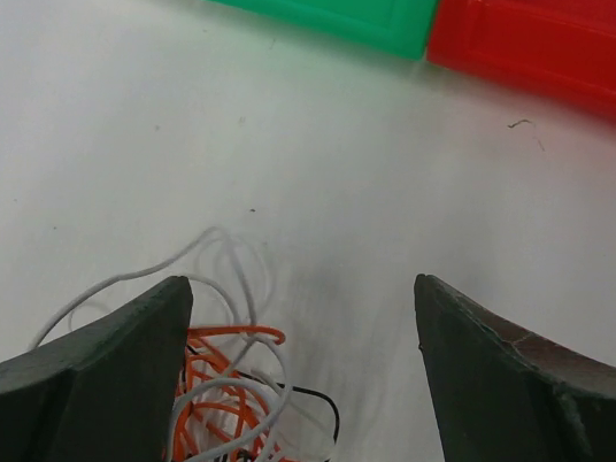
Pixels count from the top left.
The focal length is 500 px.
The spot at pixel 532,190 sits 20.2 centimetres from the camera.
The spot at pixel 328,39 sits 24.0 centimetres from the camera.
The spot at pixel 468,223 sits 20.3 centimetres from the camera.
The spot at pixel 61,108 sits 25.9 centimetres from the camera.
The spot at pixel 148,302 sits 11.6 centimetres from the camera.
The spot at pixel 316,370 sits 19.7 centimetres from the camera.
